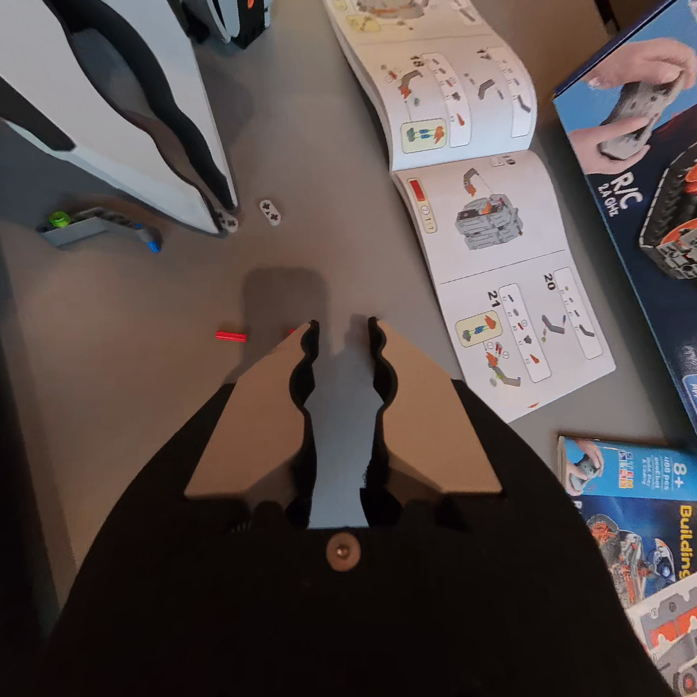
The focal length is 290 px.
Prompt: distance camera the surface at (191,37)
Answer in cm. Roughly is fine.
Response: About 18 centimetres from the camera.

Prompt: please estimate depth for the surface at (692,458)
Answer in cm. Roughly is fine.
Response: I'd estimate 22 centimetres.

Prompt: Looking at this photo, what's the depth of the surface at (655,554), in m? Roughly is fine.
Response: The surface at (655,554) sits about 0.20 metres away.

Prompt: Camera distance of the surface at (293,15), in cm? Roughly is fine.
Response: The depth is 20 centimetres.

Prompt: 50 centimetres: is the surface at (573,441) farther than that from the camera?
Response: No

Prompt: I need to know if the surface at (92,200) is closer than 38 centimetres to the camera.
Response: Yes

